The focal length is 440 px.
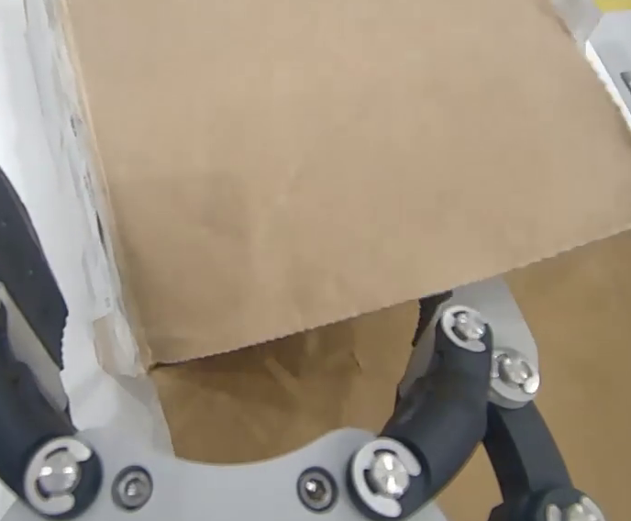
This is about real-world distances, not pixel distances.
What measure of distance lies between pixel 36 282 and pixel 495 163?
0.108 metres

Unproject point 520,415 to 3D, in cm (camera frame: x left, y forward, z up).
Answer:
(-3.6, 9.1, -2.7)

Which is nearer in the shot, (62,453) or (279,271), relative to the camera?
(62,453)

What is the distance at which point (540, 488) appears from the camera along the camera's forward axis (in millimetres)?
83

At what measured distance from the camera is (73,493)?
0.189 ft

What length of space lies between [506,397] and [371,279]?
0.031m

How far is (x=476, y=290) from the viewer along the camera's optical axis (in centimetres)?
10.3

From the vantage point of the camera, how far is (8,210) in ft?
0.309

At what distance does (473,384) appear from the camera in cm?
8.5

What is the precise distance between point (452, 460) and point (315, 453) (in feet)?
0.072

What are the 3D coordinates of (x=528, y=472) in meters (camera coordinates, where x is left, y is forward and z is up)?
(-0.034, 0.084, -0.034)

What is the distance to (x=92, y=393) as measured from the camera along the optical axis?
24.7 cm

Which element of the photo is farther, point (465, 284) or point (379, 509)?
point (465, 284)

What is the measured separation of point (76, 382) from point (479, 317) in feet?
0.759

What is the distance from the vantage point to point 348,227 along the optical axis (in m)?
0.099

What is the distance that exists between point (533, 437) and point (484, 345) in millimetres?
17

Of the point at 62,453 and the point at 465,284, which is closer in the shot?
the point at 62,453

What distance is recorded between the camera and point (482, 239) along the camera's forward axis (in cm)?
9.8

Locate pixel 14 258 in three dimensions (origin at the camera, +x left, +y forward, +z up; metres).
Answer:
(0.070, 0.092, -0.001)

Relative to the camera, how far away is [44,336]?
0.093 meters
